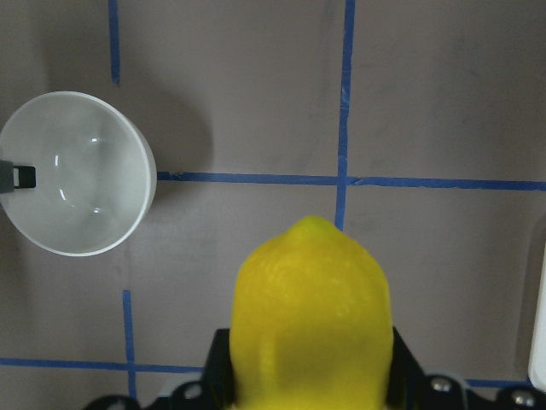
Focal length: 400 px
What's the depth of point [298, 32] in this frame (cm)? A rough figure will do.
Around 40 centimetres.
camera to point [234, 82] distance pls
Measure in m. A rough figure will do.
Roughly 0.41 metres.
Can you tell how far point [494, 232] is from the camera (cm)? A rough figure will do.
43 centimetres, roughly.
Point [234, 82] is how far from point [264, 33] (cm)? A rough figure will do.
Straight line: 6 centimetres.
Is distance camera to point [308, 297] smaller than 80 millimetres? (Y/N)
N
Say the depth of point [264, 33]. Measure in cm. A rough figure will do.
About 40 centimetres from the camera.
